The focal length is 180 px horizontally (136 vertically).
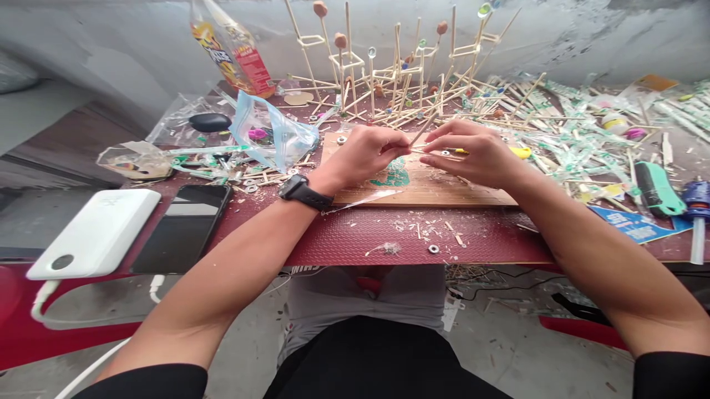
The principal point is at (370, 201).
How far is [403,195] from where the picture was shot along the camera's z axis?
264 millimetres

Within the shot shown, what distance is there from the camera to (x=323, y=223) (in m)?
0.261

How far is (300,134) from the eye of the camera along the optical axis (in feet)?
0.987

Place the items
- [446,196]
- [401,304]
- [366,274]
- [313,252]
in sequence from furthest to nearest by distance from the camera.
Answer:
1. [366,274]
2. [401,304]
3. [446,196]
4. [313,252]

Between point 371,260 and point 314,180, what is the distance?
6.13 inches

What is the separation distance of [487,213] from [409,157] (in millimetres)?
175

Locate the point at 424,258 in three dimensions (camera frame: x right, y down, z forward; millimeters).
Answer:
(73, 102, 236)

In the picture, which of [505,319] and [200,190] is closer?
[200,190]

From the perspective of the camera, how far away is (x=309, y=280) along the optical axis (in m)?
0.504

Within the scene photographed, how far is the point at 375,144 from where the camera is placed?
19.9cm

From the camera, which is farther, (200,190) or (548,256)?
(200,190)

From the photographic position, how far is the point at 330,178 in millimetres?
206

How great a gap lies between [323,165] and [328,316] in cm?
48.6

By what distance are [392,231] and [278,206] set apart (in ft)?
0.511

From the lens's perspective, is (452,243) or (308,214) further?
(452,243)

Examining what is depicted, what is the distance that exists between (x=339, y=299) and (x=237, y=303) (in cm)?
36.6

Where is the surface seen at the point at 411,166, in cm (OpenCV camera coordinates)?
(7.0, -7.8, 29.6)

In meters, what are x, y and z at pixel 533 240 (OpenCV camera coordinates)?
(0.236, 0.076, 0.254)

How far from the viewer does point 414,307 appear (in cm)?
47.4

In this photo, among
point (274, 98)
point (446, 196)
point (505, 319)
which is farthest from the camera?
point (505, 319)

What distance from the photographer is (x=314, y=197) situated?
19.9 centimetres

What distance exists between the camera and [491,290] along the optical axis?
1.005 metres

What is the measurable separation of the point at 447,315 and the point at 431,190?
106.7cm
